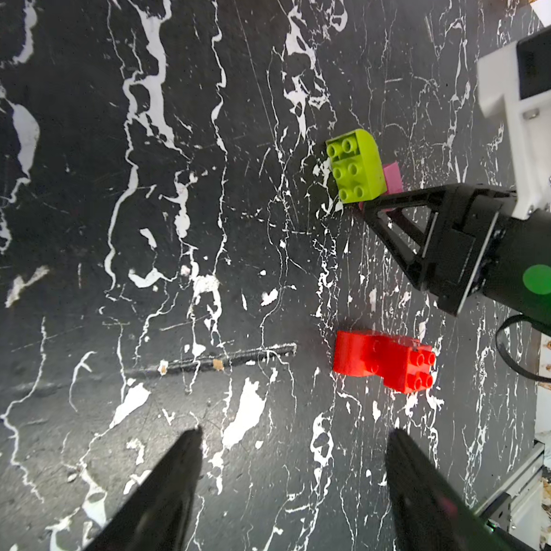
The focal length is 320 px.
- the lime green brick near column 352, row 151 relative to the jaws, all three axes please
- Right by 4.1 centimeters, then up by 5.5 centimeters, then forward by 17.7 centimeters.
